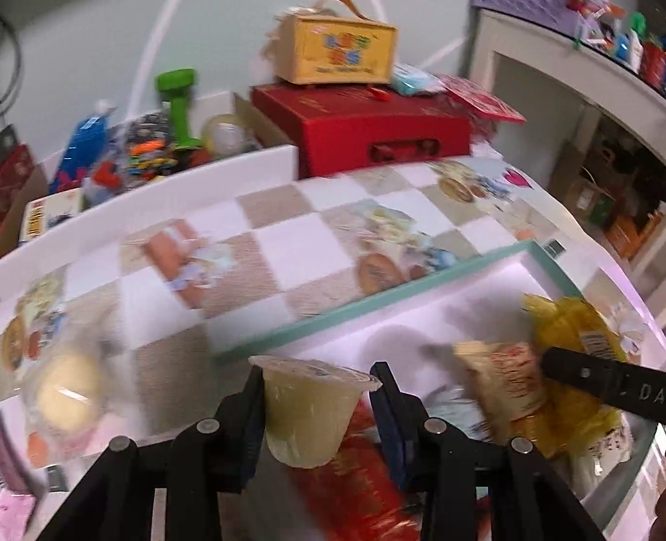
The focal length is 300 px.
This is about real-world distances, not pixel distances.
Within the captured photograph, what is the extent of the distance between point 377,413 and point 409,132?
42.8cm

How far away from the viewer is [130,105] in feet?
1.27

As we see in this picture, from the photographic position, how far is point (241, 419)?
0.08m

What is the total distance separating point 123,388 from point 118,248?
13.3 cm

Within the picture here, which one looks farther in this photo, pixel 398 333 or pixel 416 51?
pixel 416 51

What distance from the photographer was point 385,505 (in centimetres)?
11.7

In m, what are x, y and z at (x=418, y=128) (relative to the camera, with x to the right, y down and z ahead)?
(0.135, -0.225, 0.422)

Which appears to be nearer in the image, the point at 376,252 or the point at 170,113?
the point at 376,252

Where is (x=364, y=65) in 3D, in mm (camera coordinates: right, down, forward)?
(63, -380, 458)

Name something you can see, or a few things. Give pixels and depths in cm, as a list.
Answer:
- red box (383, 130): 39.8 cm
- red packet (368, 495): 12.0 cm
- yellow box (339, 51): 42.0 cm
- pale yellow jelly cup (309, 412): 9.0 cm

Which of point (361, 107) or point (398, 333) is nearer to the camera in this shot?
point (398, 333)

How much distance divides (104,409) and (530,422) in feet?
0.87

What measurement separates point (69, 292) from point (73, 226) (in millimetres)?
75

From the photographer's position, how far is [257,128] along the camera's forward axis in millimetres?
392

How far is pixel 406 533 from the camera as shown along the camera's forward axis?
0.343ft

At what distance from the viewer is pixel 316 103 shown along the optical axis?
0.40 meters

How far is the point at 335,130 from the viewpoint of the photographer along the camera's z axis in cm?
36.5

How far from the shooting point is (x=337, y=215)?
10.74 inches
